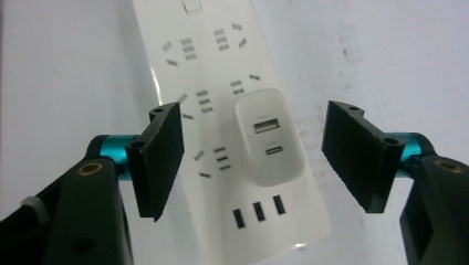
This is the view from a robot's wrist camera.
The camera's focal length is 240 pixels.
How long is the white charger at x=272, y=157 in actual size in centimeters? Say it as you would aloud.
Seven centimetres.

Width of the white charger at x=272, y=157 please. Use centimeters. Say it as you would aloud.
Four centimetres.

Quick one: depth of the white charger at x=272, y=157 in centimeters? Say it as you would aloud.
Sixteen centimetres.

